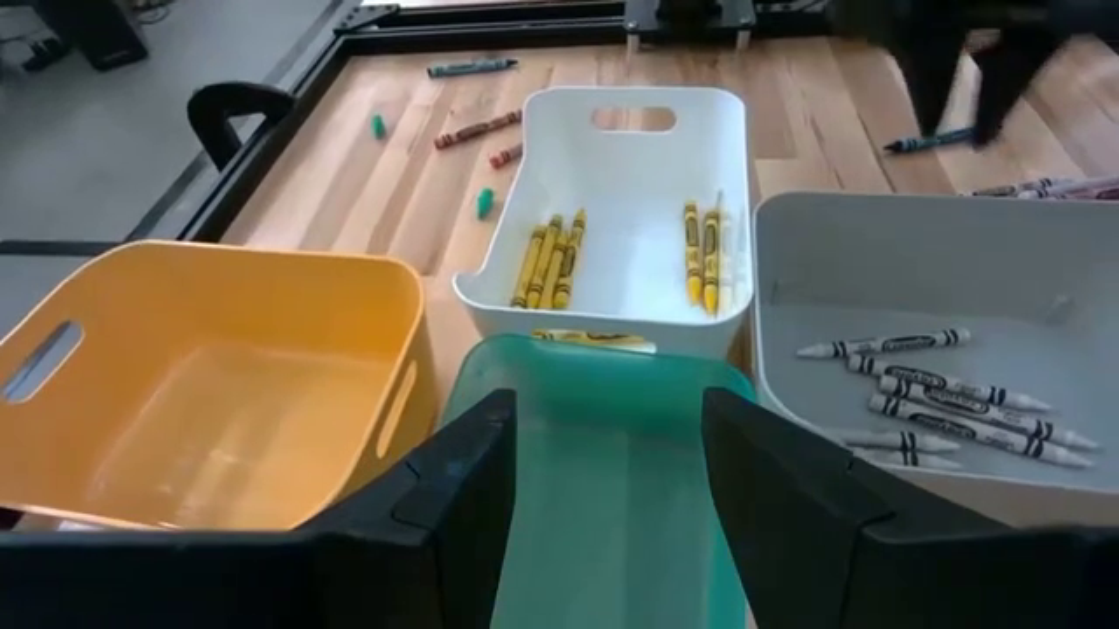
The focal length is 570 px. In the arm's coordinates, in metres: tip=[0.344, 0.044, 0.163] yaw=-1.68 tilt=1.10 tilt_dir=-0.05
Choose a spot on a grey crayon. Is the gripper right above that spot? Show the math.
Grey crayon: at (1027, 425)
Where the gripper would land: below the image
Gap right in the image ≈ 0.200 m
Gap up in the image ≈ 0.090 m
Image right, in the arm's axes = (cos(yaw), sin(yaw)) = (cos(-1.68), sin(-1.68)) = (-0.109, -0.994)
Image up, in the arm's axes = (-sin(yaw), cos(yaw)) = (0.994, -0.109)
Move = gap right · image right + gap up · image up = 0.200 · (-0.109, -0.994) + 0.090 · (0.994, -0.109) = (0.068, -0.209) m
Target = tip + move = (0.344, 0.044) + (0.068, -0.209) = (0.412, -0.165) m
Distance to move = √(0.068² + (-0.209)²) = 0.220 m
Lined up (within 0.02 m)? 0.220 ≥ 0.02, so no
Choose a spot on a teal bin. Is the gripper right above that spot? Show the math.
Teal bin: at (619, 561)
Where the gripper would land: below the image
Gap right in the image ≈ -0.003 m
Gap up in the image ≈ 0.035 m
Image right, in the arm's axes = (cos(yaw), sin(yaw)) = (cos(-1.68), sin(-1.68)) = (-0.109, -0.994)
Image up, in the arm's axes = (-sin(yaw), cos(yaw)) = (0.994, -0.109)
Move = gap right · image right + gap up · image up = -0.003 · (-0.109, -0.994) + 0.035 · (0.994, -0.109) = (0.035, -0.001) m
Target = tip + move = (0.344, 0.044) + (0.035, -0.001) = (0.379, 0.043) m
Distance to move = √(0.035² + (-0.001)²) = 0.035 m
Lined up (within 0.02 m)? 0.035 ≥ 0.02, so no
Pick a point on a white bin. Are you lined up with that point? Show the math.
White bin: at (623, 173)
Where the gripper would land: below the image
Gap right in the image ≈ 0.017 m
Gap up in the image ≈ 0.290 m
Image right, in the arm's axes = (cos(yaw), sin(yaw)) = (cos(-1.68), sin(-1.68)) = (-0.109, -0.994)
Image up, in the arm's axes = (-sin(yaw), cos(yaw)) = (0.994, -0.109)
Move = gap right · image right + gap up · image up = 0.017 · (-0.109, -0.994) + 0.290 · (0.994, -0.109) = (0.286, -0.049) m
Target = tip + move = (0.344, 0.044) + (0.286, -0.049) = (0.630, -0.005) m
Distance to move = √(0.286² + (-0.049)²) = 0.290 m
Lined up (within 0.02 m)? 0.290 ≥ 0.02, so no
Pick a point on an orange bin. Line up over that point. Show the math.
Orange bin: at (235, 399)
Where the gripper would land: below the image
Gap right in the image ≈ -0.223 m
Gap up in the image ≈ 0.131 m
Image right, in the arm's axes = (cos(yaw), sin(yaw)) = (cos(-1.68), sin(-1.68)) = (-0.109, -0.994)
Image up, in the arm's axes = (-sin(yaw), cos(yaw)) = (0.994, -0.109)
Move = gap right · image right + gap up · image up = -0.223 · (-0.109, -0.994) + 0.131 · (0.994, -0.109) = (0.155, 0.207) m
Target = tip + move = (0.344, 0.044) + (0.155, 0.207) = (0.499, 0.251) m
Distance to move = √(0.155² + 0.207²) = 0.259 m
Lined up to begin with (within 0.02 m)? 0.259 ≥ 0.02, so no
